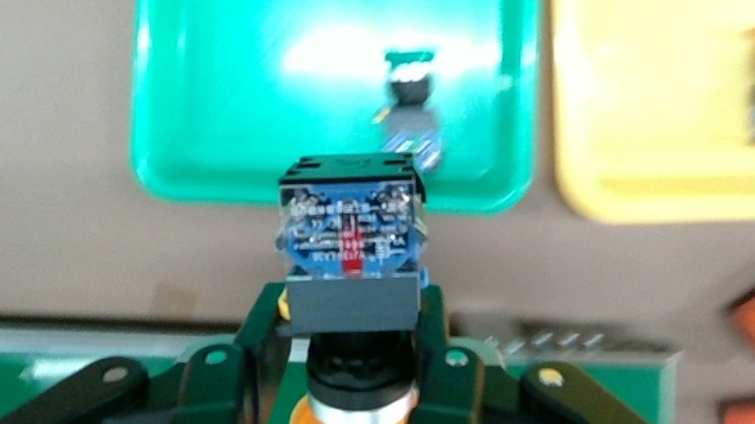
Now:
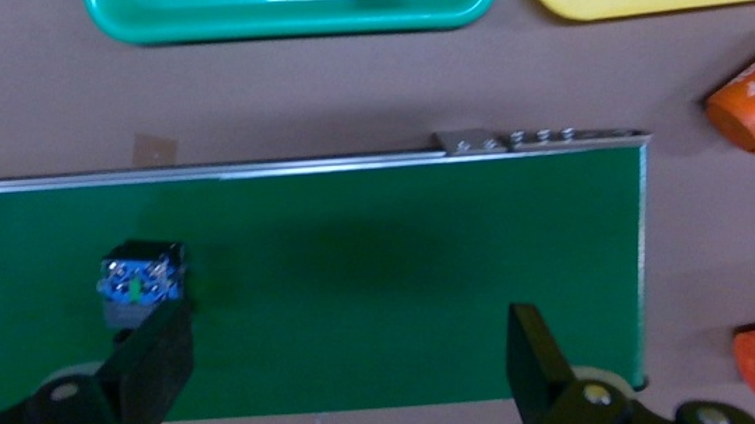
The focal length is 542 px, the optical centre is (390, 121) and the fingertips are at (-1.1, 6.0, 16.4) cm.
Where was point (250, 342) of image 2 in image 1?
out of view
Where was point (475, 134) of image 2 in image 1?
[498, 321]
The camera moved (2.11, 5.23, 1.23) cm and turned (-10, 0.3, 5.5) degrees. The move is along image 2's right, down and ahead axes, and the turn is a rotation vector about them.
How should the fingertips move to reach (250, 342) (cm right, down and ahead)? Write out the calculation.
In image 1: out of view, so can't triangulate
Depth by eye ≈ 31.3 cm
Right of the camera = (x - centre x) · depth / focal length = (250 - 390) · 31.3 / 542 = -8.1 cm
Down from the camera = (y - centre y) · depth / focal length = (342 - 121) · 31.3 / 542 = 12.8 cm
Offset = (right, down, depth) - fingertips = (-8.1, 12.8, 31.3) - (-1.1, 6.0, 16.4) = (-7.0, 6.8, 14.9) cm
Between the fingers? no
